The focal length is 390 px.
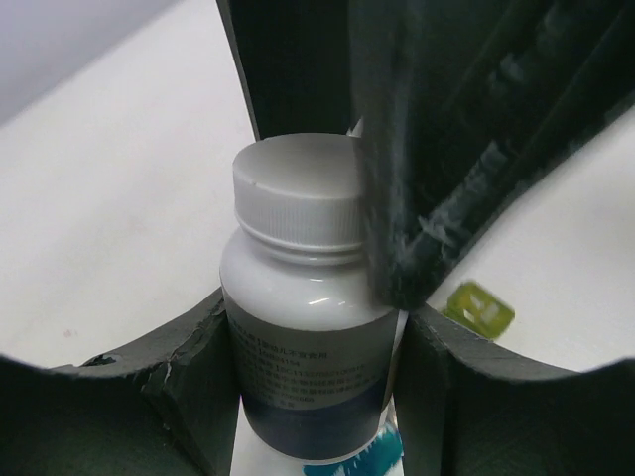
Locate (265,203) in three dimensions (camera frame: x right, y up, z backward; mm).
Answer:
(-10, 8, -77)

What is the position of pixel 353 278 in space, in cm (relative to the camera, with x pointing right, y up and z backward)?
(0.8, -0.8, -8.5)

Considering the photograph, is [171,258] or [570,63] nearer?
[570,63]

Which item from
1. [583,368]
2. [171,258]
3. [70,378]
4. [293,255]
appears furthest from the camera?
[171,258]

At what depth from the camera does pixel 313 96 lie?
106mm

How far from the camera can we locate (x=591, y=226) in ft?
1.061

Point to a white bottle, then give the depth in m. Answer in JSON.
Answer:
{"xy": [303, 326], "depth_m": 0.084}

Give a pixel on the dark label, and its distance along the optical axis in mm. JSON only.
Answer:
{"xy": [297, 388], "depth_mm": 94}

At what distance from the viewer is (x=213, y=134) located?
0.419m

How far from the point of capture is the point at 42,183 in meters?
0.404

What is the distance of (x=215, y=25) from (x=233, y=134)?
217 millimetres

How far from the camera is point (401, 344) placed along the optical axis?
0.113m

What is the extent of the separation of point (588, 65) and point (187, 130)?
0.419m

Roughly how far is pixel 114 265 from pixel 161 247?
0.043 metres

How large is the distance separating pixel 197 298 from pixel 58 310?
0.400 feet

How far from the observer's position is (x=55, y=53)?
0.487 meters

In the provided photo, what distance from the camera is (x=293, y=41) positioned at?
0.320ft

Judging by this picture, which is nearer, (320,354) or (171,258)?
(320,354)

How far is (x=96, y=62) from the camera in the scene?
50.7cm
